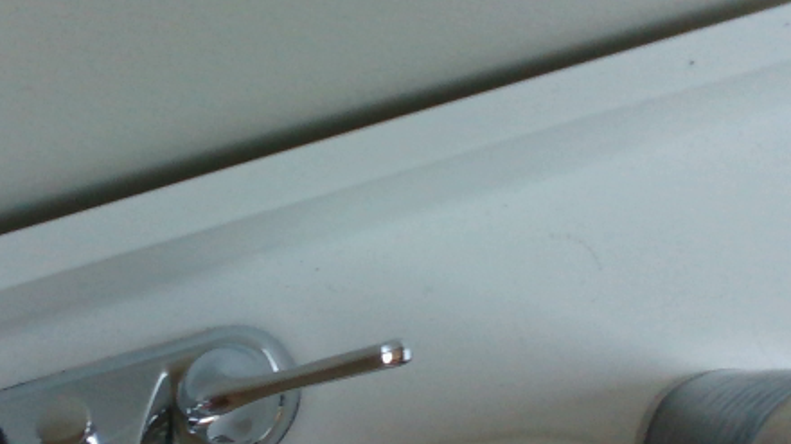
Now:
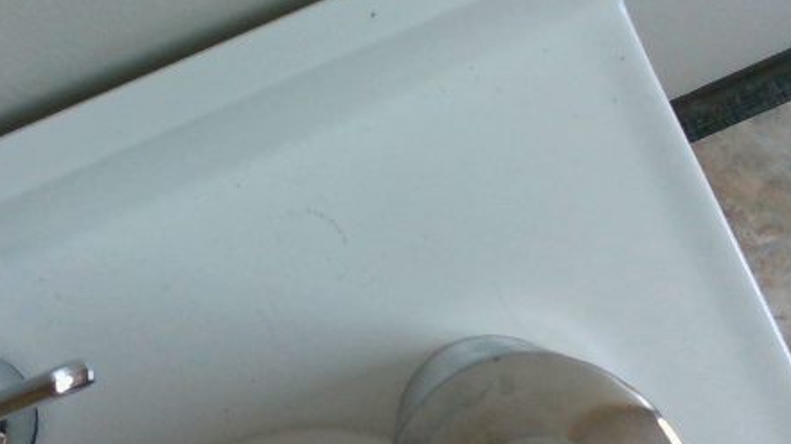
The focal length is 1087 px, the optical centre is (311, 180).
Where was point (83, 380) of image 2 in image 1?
[400, 358]
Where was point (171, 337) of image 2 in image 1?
[430, 337]
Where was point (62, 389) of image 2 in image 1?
[386, 361]
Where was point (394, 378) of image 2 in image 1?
[637, 402]
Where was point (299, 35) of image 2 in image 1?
[612, 73]
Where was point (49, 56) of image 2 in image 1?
[399, 67]
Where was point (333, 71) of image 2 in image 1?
[630, 110]
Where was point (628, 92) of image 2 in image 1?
out of view
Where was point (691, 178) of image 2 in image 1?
out of view
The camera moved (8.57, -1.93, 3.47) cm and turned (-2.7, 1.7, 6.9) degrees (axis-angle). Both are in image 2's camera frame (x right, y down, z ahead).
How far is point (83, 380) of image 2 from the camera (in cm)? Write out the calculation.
Same point in image 1: (400, 358)
Lens distortion: small
Corrected for the turn = (400, 358) rotated by (2.7, -1.7, -6.9) degrees = (385, 296)
Shift in x = 385 - 83 = 302 px
Pixels from centre = 385 - 311 = 74 px
Depth = (focal length · move right - pixels from centre · move ahead) / shift = (1087 · 8.57 - 74 · 3.47) / 302 = (9315.59 - 256.78) / 302 = 9058.81 / 302 = 30.0 cm
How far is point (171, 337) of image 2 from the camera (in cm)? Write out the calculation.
Same point in image 1: (430, 337)
Lens distortion: small
Corrected for the turn = (430, 337) rotated by (2.7, -1.7, -6.9) degrees = (412, 271)
Shift in x = 412 - 171 = 241 px
Pixels from centre = 412 - 311 = 101 px
Depth = (focal length · move right - pixels from centre · move ahead) / shift = (1087 · 8.57 - 101 · 3.47) / 241 = (9315.59 - 350.47) / 241 = 8965.12 / 241 = 37.2 cm
